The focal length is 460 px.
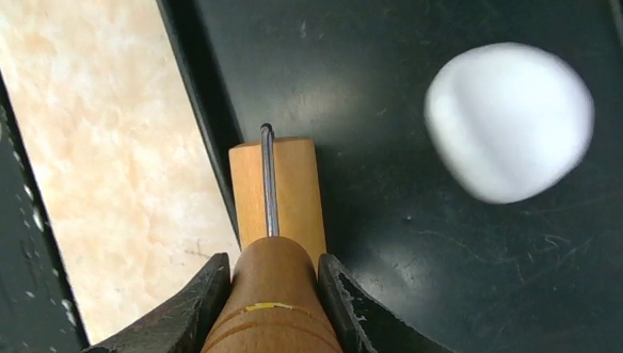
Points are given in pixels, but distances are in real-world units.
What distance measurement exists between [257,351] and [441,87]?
0.191 metres

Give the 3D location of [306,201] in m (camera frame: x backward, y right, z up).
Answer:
(-0.200, -0.002, -0.011)

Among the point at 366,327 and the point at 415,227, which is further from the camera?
the point at 415,227

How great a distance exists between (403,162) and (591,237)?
0.111 m

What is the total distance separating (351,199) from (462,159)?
0.219 ft

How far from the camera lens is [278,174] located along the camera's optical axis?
0.194 m

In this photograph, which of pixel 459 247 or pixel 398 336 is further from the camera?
pixel 459 247

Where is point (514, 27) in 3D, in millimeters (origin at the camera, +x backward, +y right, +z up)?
(-254, 108, 79)

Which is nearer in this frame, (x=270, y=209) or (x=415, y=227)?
(x=270, y=209)

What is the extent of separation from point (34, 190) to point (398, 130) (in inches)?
9.02

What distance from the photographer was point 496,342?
267 mm

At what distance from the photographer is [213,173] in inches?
10.80

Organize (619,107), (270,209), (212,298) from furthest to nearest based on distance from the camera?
(619,107) > (270,209) > (212,298)

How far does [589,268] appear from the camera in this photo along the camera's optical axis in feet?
0.853

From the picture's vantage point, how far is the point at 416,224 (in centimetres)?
26.6

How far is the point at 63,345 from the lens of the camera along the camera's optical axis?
29.0 centimetres

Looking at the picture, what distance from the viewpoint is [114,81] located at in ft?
0.904

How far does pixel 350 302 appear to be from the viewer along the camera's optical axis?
0.100m

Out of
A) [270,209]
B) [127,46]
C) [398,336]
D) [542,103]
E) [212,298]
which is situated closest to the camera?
[398,336]

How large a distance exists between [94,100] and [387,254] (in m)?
0.199

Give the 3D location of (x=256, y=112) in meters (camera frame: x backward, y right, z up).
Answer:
(-0.269, -0.032, 0.037)

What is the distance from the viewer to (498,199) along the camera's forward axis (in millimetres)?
246

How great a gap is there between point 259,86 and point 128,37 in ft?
0.278
